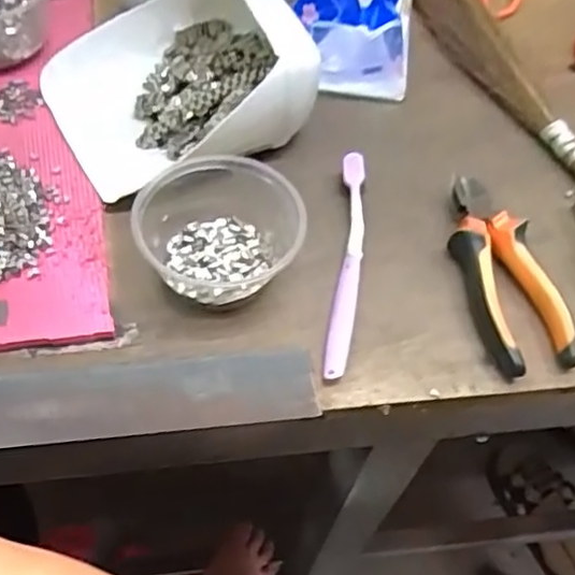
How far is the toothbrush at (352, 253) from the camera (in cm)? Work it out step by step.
Edges: (358, 151), (335, 382)
Actual span across the line of sight ≈ 15.8 cm
Apparent span = √((358 − 335)² + (382 − 151)²) = 232 px
Focal length ≈ 700 px
Depth = focal length × actual span ÷ apparent span = 700 × 15.8 ÷ 232 = 47.7 cm
